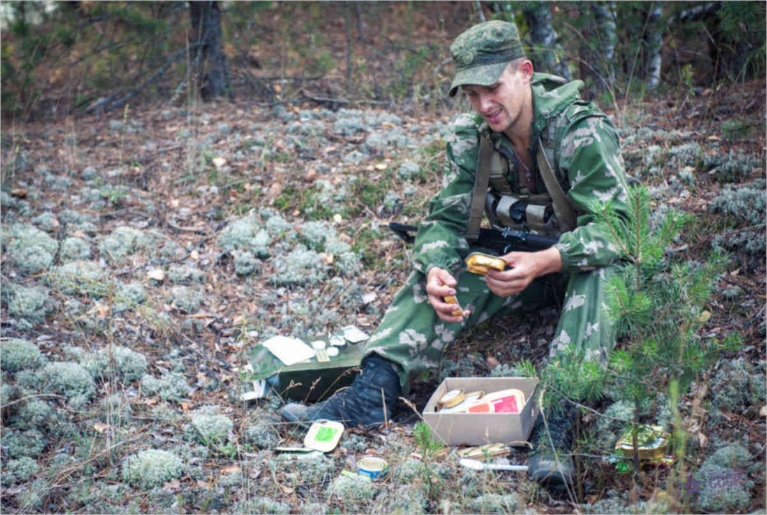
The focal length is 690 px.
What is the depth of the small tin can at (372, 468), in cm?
289.6
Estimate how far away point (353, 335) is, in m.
4.016
